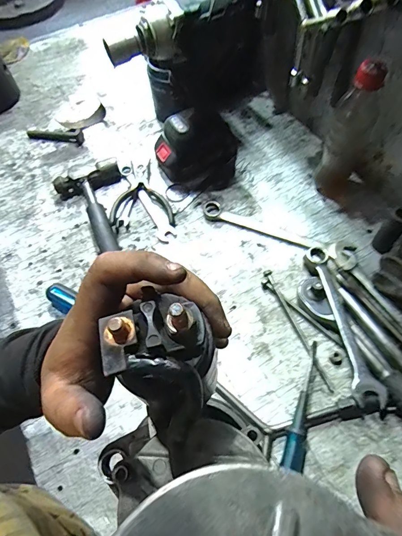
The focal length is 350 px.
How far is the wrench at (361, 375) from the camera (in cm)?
42.5
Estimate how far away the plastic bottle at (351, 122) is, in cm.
47.7
